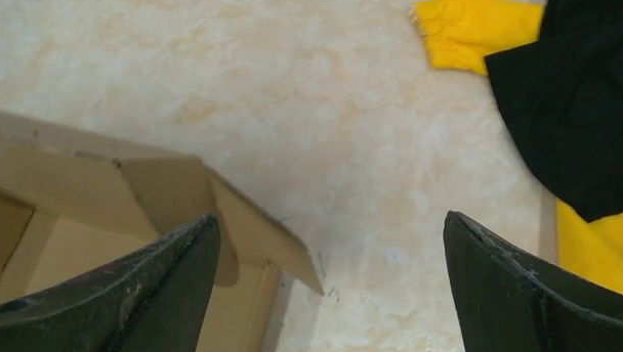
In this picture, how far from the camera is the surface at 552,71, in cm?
41.3
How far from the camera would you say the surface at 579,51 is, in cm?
40.6
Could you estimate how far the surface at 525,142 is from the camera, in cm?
40.8
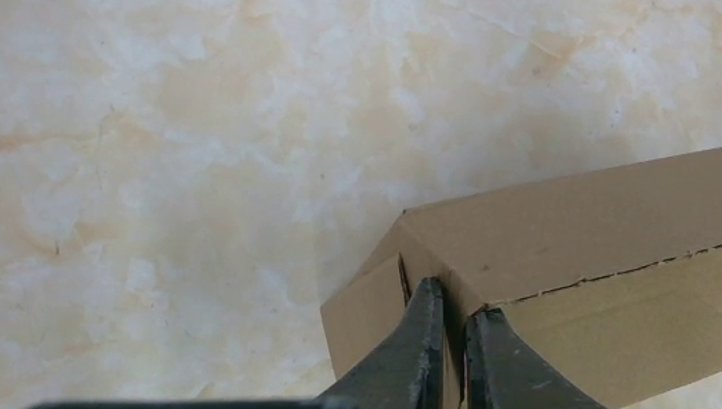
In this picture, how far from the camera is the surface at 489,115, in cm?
38.5
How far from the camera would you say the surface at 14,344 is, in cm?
31.2
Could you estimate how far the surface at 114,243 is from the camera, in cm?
33.0
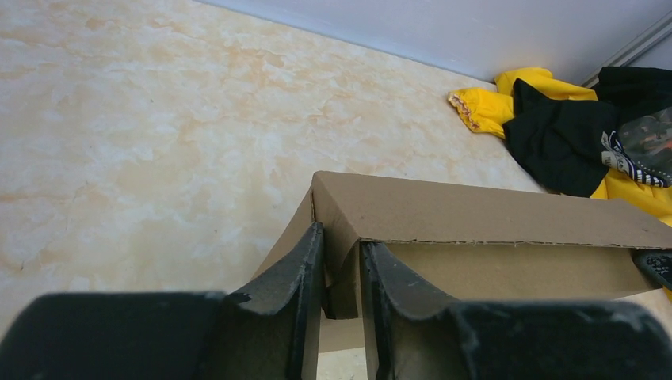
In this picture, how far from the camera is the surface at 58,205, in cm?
27.7
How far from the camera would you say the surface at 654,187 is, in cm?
57.5
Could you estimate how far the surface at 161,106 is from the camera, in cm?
35.8
